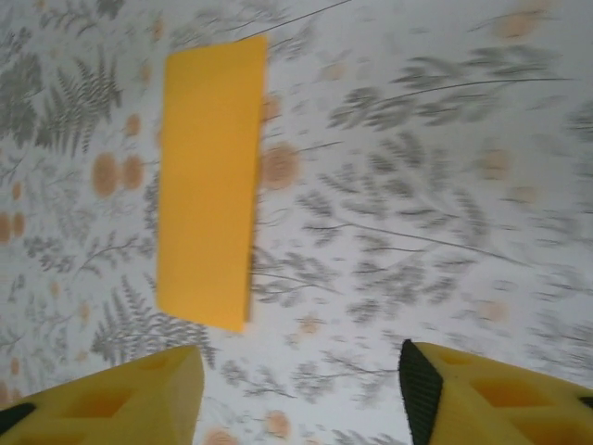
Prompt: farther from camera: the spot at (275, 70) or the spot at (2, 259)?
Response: the spot at (2, 259)

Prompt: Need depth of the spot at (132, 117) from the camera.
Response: 30.2 cm

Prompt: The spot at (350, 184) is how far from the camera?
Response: 20.1 cm

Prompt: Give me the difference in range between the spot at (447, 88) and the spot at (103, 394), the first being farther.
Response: 10.6 cm

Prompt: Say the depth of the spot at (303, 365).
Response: 21.7 cm

